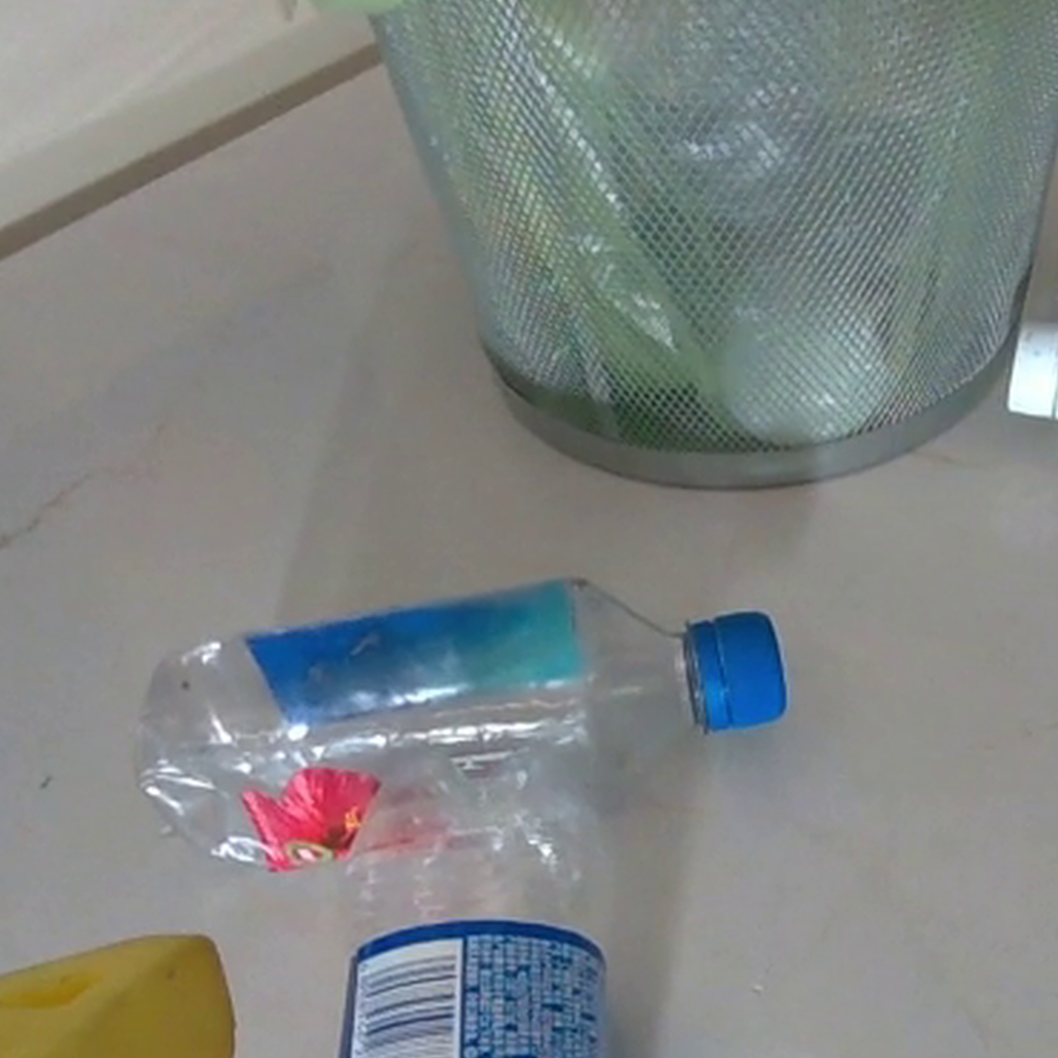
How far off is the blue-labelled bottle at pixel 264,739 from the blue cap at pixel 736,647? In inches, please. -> Around 4.7 in, point to point.
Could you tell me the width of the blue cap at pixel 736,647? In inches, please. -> Somewhere near 0.9 in.
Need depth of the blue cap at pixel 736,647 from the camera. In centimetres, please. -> About 29.1 cm from the camera.
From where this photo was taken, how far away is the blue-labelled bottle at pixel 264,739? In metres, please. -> Approximately 0.276 m.
